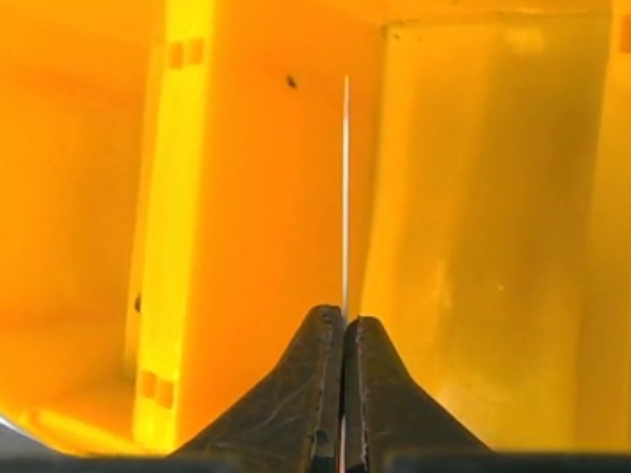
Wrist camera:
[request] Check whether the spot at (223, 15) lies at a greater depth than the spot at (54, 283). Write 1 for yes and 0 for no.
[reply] 0
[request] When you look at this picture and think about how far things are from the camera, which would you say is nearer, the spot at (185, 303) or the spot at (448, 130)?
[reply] Looks like the spot at (185, 303).
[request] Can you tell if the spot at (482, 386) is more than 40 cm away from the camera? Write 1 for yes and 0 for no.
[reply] 0
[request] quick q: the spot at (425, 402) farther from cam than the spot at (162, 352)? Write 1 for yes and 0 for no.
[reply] 0
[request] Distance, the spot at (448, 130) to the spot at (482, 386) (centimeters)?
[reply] I get 7.9 cm.
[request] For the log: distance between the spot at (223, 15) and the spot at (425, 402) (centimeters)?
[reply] Straight line: 13.5 cm.
